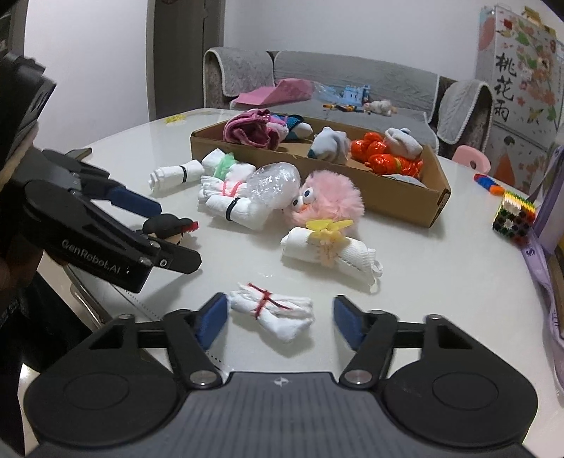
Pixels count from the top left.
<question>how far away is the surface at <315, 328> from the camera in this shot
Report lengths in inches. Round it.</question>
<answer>~6 inches</answer>
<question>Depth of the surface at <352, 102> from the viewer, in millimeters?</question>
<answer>~1380 millimeters</answer>
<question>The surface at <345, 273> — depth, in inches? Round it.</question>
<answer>~8 inches</answer>
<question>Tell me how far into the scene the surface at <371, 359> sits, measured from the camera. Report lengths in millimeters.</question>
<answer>~65 millimeters</answer>
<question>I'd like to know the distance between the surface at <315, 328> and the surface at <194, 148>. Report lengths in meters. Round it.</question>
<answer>~0.28 meters</answer>
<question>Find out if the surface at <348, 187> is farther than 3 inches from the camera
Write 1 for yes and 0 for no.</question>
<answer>1</answer>
